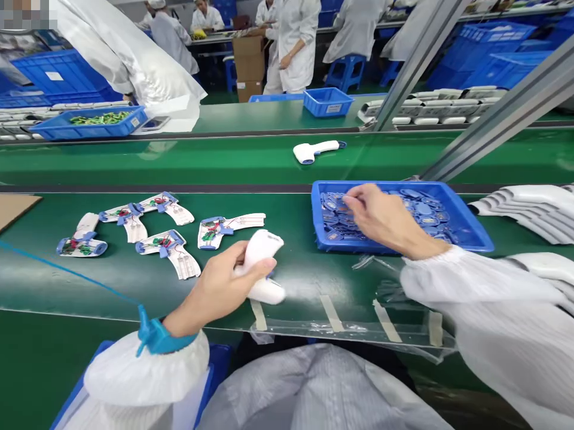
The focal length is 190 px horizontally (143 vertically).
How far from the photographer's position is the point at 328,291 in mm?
330

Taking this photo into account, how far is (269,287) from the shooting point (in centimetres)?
27.9

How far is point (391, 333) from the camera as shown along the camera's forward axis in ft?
0.980

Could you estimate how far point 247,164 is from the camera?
1.161 meters

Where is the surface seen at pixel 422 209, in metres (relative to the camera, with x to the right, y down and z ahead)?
(0.242, -0.013, 0.386)

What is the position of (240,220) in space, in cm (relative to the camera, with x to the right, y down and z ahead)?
(-10.2, 1.6, 39.0)

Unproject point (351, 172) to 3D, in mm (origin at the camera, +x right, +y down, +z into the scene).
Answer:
(270, -243, 857)

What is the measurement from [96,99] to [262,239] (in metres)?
2.392

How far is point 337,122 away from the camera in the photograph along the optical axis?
787 mm

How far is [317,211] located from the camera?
1.144 feet

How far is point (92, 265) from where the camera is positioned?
0.318 m

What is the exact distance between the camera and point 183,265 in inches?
12.82

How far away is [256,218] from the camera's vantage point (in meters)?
0.400

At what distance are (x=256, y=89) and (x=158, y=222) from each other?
287.1 cm

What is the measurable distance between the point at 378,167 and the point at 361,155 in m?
0.101
